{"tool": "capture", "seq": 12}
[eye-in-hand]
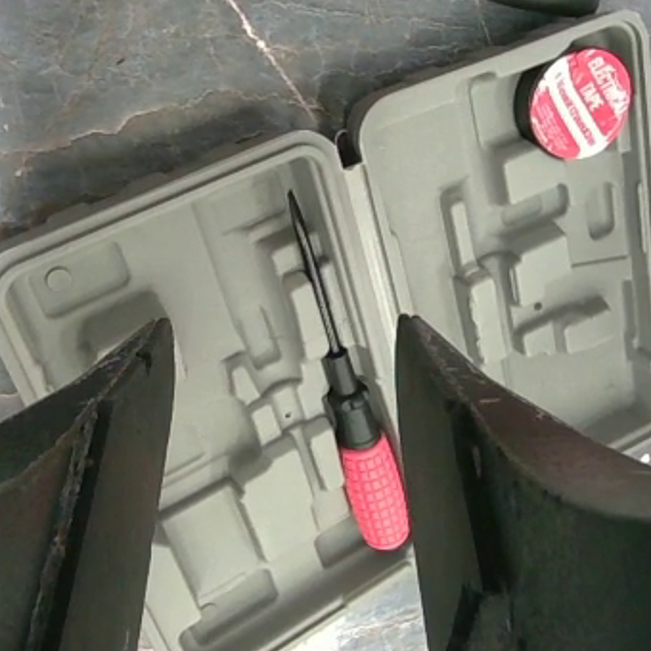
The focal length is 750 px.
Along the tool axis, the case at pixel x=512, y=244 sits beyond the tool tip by twelve centimetres.
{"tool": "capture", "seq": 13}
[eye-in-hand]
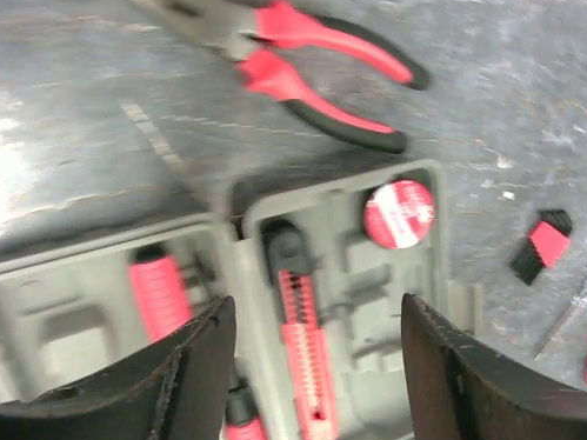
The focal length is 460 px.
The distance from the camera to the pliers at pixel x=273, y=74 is twenty-two centimetres.
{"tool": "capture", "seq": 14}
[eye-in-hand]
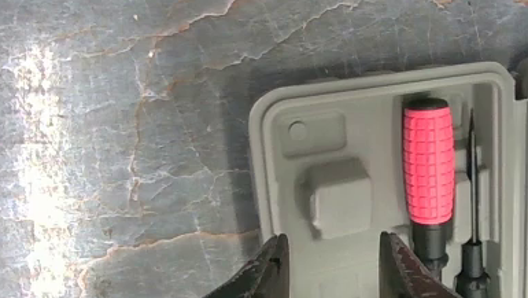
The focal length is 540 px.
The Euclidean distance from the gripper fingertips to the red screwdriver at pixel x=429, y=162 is ten centimetres.
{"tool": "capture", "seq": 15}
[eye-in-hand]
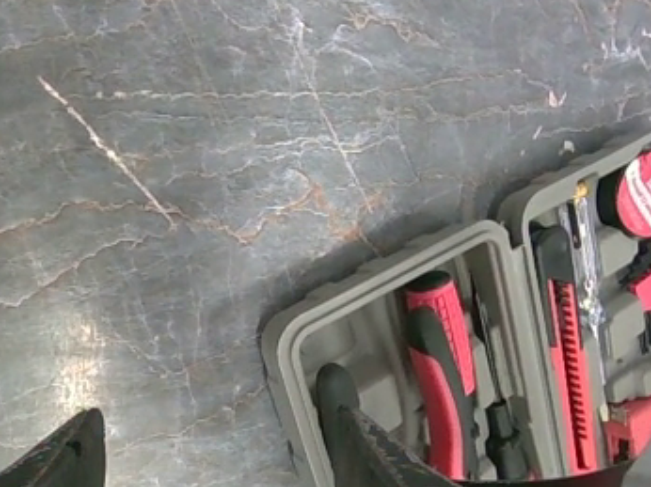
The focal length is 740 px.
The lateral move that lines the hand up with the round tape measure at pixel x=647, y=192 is twenty-one centimetres to the right.
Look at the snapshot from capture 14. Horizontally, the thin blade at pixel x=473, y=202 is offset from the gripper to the right.
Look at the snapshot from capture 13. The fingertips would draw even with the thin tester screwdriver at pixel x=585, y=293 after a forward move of fifteen centimetres.
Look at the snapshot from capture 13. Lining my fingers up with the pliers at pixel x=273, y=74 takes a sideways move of two centimetres to the left.
